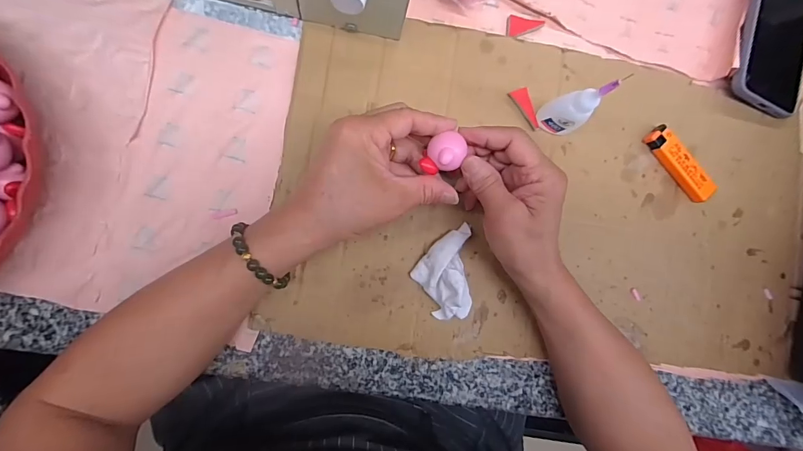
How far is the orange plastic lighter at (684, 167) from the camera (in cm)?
36.8
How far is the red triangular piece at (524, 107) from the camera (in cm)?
35.5
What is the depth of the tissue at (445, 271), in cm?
32.6
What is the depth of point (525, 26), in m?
0.358
